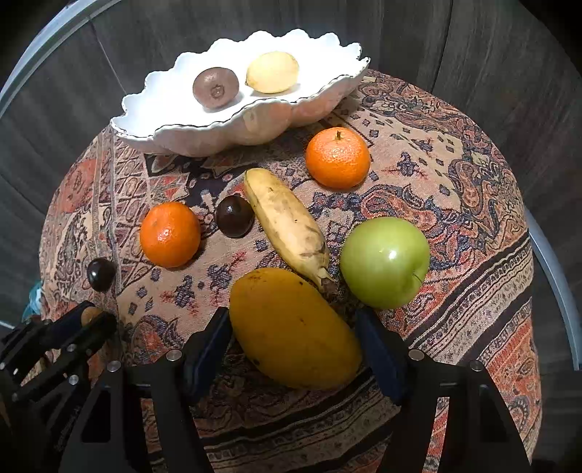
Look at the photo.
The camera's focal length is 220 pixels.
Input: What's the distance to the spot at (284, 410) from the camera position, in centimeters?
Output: 10.3 centimeters.
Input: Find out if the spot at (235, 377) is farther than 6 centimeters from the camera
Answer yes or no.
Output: Yes.
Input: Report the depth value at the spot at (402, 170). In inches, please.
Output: 6.4 inches.
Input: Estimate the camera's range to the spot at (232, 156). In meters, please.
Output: 0.189 meters.
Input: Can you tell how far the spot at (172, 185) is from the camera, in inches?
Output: 7.2 inches.
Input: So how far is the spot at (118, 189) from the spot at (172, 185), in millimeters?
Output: 87 millimeters.
